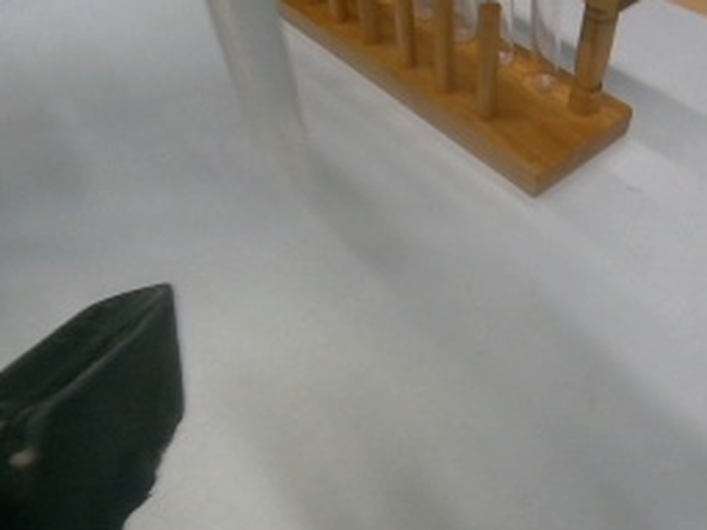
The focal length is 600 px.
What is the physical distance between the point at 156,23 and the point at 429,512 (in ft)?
1.16

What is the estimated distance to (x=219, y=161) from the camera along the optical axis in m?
0.31

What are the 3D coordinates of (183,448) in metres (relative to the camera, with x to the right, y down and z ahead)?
(-0.061, 0.066, 0.219)

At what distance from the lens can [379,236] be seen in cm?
27.0

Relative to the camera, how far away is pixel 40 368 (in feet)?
0.22

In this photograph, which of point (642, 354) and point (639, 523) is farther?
point (642, 354)

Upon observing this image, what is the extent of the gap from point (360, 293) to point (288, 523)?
0.310 ft

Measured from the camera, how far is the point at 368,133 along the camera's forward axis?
314 millimetres

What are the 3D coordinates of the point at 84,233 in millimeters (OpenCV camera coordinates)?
(-127, -15, 293)

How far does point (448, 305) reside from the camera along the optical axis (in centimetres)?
24.3

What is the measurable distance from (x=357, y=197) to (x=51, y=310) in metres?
0.14

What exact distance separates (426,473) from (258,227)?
0.14 meters

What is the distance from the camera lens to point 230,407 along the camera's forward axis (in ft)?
0.74

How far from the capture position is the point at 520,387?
0.22m

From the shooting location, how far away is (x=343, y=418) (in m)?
0.22

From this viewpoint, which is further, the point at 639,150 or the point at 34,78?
the point at 34,78

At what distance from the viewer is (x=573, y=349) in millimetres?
224

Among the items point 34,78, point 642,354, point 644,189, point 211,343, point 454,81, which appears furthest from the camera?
point 34,78

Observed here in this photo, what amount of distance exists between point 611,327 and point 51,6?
1.389ft

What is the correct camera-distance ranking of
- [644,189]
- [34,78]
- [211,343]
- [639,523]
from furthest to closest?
1. [34,78]
2. [644,189]
3. [211,343]
4. [639,523]

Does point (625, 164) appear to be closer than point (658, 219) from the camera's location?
No

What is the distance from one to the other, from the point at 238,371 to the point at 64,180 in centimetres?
15.6

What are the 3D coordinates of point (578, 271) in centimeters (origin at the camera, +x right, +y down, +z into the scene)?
(9.4, 0.3, 24.5)
